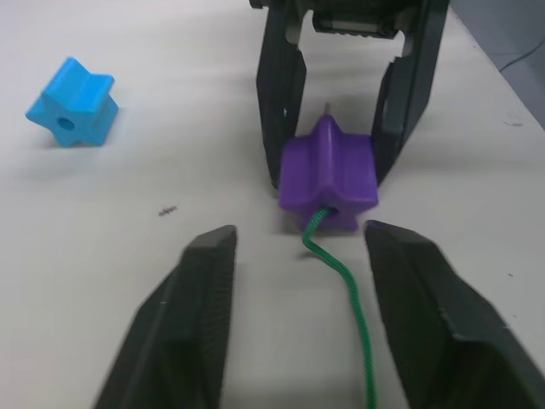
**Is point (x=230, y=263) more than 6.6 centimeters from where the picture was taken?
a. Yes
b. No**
a

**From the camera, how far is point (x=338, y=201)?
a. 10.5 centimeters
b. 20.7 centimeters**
a

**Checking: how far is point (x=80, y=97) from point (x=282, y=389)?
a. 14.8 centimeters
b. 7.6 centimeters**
a

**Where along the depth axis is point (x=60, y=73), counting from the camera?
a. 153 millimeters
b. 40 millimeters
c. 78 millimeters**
a

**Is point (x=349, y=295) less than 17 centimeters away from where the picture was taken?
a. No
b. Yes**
b

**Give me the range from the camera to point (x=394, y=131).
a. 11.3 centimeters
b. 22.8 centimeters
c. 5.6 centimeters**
a

